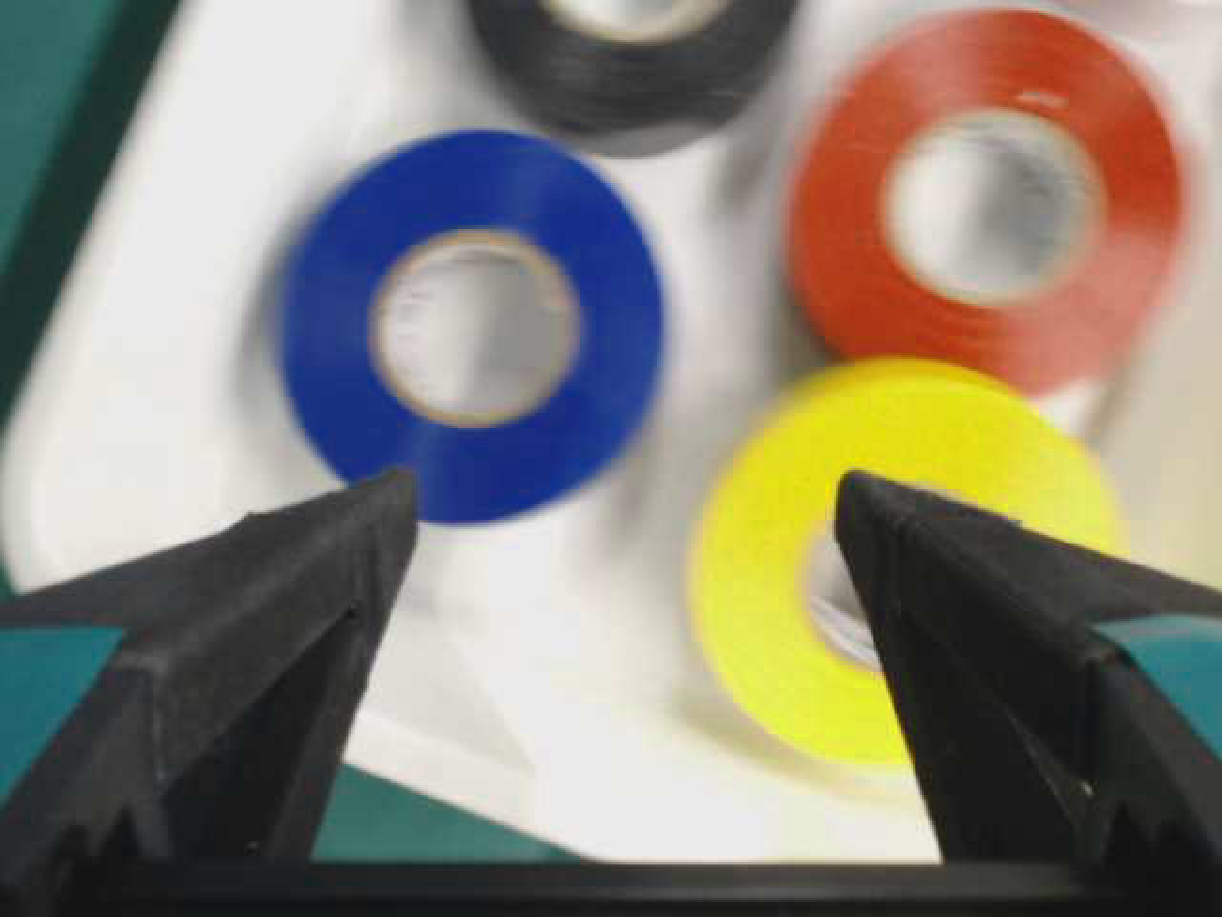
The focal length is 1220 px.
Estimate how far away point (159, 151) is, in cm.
19.5
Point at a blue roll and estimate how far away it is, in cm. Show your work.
Position in the image: (468, 180)
Opposite edges: (296, 414), (643, 241)
Span in pixels = sqrt((643 - 296)^2 + (414 - 241)^2) = 388 px
True span: about 7.1 cm
Depth = focal length * true span / span in pixels = 1220 * 7.1 / 388 = 22.3 cm
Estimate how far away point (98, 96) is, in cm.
23.8
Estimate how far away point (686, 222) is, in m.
0.235
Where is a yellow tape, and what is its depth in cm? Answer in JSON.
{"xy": [919, 421], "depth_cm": 20.7}
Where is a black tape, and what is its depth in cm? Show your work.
Position in the image: (587, 85)
Opposite edges: (497, 67), (770, 67)
Span in pixels = 770 - 497 = 273 px
True span: about 4.9 cm
Depth = focal length * true span / span in pixels = 1220 * 4.9 / 273 = 21.9 cm
